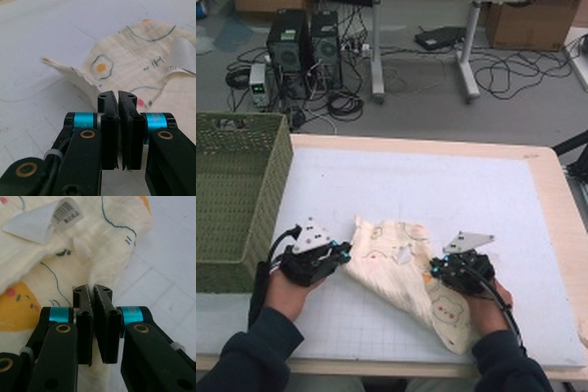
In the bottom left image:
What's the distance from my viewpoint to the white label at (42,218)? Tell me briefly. Approximately 12.6 cm.
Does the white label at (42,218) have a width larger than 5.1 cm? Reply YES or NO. NO.
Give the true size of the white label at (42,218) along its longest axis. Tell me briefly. Maybe 5.3 cm.
